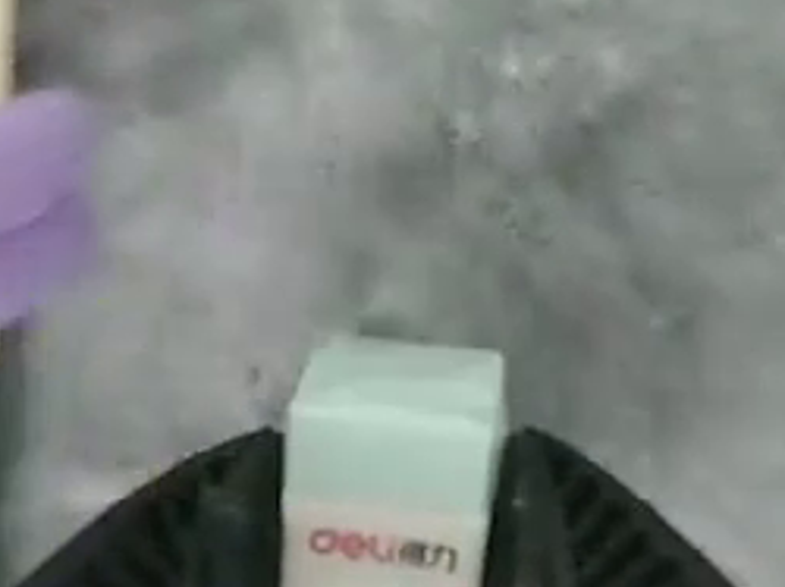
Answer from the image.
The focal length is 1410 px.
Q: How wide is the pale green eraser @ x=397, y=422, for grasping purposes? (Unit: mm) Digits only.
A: 18
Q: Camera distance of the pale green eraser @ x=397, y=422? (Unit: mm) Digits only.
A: 118
